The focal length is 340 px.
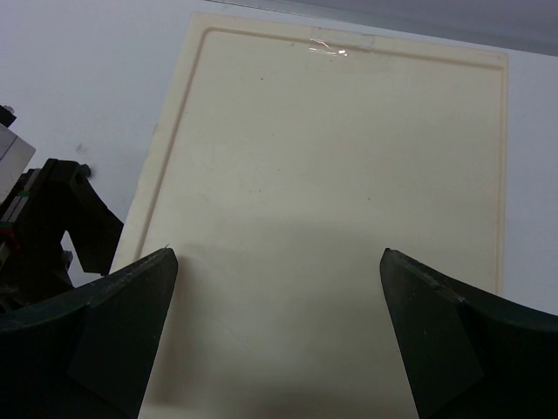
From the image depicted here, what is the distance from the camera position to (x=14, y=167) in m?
0.144

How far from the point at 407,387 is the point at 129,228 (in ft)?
0.453

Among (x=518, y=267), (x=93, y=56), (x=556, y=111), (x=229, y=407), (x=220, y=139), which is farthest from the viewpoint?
(x=93, y=56)

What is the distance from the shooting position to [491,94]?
0.554ft

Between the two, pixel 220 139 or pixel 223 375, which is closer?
pixel 223 375

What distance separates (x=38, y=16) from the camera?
0.488m

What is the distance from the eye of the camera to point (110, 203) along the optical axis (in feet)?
1.349

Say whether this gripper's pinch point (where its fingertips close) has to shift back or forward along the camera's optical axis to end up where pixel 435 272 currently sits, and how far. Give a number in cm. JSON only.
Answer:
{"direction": "back", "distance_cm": 4.0}

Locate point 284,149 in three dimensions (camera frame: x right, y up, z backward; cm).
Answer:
(0.4, 2.8, -16.6)

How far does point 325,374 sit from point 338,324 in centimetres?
2.1

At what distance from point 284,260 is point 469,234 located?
8.2 centimetres

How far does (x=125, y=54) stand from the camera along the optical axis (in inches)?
18.36

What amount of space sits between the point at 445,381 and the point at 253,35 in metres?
0.175

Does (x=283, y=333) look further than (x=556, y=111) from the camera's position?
No

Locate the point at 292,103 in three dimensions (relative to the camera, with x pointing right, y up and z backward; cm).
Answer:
(0.8, 5.2, -17.2)

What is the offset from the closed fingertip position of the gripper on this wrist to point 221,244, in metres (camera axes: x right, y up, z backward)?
(-0.025, 0.004, -0.007)

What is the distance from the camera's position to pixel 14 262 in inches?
6.63

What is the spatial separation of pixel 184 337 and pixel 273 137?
0.100m

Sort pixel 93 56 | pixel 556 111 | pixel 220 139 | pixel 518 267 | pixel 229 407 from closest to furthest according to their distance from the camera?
pixel 229 407 < pixel 220 139 < pixel 518 267 < pixel 556 111 < pixel 93 56

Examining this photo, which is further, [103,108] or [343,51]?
[103,108]

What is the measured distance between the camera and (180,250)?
0.512 ft

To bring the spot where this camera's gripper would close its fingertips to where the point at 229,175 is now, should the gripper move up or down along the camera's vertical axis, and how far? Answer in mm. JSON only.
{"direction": "up", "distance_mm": 37}

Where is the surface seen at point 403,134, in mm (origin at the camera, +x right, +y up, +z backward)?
(61, 35, -165)

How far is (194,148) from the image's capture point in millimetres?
168

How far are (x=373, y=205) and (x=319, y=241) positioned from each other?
1.17 inches

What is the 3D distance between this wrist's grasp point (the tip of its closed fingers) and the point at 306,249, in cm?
1.5

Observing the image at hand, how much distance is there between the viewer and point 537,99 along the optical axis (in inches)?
16.78
